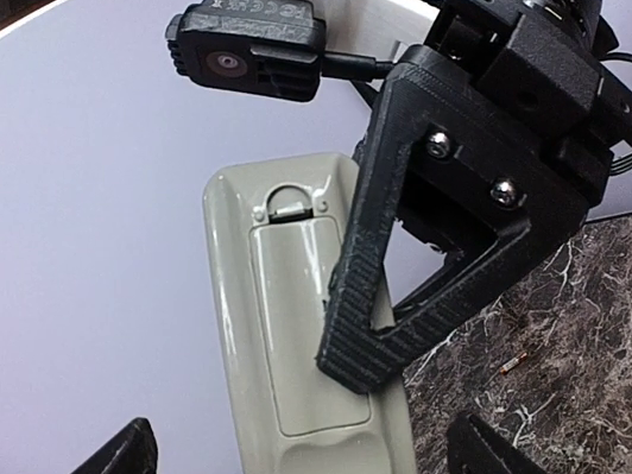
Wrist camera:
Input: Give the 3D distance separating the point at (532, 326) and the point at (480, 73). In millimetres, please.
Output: They're about 557 millimetres apart.
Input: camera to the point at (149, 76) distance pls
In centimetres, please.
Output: It's 67.0 centimetres away.
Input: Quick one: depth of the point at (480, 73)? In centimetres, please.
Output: It's 9.6 centimetres away.
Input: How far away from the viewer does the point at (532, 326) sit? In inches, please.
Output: It's 21.4 inches away.
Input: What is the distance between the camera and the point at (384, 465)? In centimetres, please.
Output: Maybe 9.5 centimetres.
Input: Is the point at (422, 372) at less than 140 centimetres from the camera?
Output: yes
